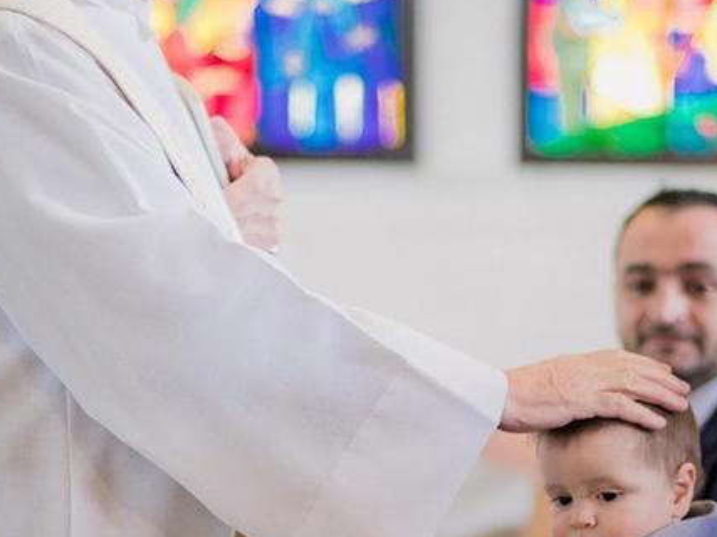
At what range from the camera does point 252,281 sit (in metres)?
1.80

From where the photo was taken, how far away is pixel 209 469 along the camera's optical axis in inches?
71.3

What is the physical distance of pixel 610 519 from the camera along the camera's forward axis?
6.63ft

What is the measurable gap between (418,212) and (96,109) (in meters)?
4.04

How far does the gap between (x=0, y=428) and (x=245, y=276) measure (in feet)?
1.10

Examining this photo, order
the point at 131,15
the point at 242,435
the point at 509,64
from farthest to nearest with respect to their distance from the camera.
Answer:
the point at 509,64 → the point at 131,15 → the point at 242,435

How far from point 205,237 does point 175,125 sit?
1.05ft

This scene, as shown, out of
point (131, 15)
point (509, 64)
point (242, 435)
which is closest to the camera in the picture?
point (242, 435)

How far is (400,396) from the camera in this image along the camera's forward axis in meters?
1.83

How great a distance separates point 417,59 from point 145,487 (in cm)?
406

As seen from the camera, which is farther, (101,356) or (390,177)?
(390,177)

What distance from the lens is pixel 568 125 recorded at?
5.90 metres

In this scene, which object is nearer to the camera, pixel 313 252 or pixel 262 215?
pixel 262 215

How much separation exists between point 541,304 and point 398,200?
603 millimetres

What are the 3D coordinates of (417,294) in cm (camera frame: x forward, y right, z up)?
(594, 20, -9)

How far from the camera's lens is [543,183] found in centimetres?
595

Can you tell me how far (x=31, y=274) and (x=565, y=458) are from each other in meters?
0.65

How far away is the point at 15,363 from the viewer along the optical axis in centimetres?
192

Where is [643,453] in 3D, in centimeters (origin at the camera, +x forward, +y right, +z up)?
(203, 33, -21)

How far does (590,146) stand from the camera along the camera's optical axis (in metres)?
5.90

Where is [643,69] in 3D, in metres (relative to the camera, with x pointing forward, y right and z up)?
(5.90, 0.95, 0.66)

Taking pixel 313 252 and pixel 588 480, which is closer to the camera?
pixel 588 480

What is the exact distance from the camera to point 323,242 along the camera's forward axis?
5.90 metres
